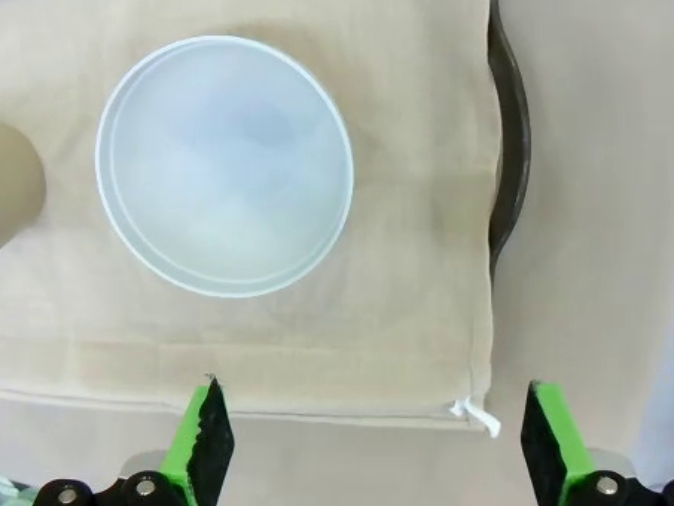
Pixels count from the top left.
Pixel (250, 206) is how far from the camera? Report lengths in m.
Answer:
The camera is 0.272 m from pixel (250, 206).
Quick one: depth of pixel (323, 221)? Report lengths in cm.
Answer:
About 27.4 cm from the camera.
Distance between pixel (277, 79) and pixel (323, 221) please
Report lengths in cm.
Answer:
Roughly 7.4 cm.
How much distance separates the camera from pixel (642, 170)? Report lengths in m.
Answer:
It's 0.255 m away.
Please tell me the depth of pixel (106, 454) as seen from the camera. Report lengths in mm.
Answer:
390 mm, roughly.
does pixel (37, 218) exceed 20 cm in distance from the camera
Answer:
Yes
